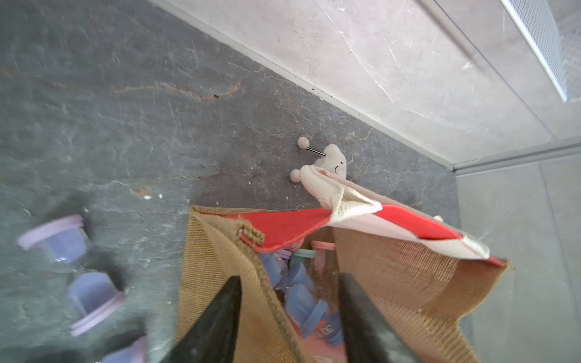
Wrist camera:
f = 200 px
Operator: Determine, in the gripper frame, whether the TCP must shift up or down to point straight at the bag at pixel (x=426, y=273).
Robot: down
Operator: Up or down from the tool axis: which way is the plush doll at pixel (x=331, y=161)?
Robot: down
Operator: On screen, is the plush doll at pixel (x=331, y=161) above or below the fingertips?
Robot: above
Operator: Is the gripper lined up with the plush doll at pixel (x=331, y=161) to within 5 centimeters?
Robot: no
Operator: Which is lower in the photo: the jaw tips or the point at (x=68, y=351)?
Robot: the point at (x=68, y=351)
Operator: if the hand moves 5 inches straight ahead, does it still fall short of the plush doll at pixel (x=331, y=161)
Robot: yes
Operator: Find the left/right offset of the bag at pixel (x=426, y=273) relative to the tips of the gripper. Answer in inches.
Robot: 5.0 inches to the right
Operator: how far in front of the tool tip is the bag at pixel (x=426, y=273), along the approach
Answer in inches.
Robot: 2.7 inches
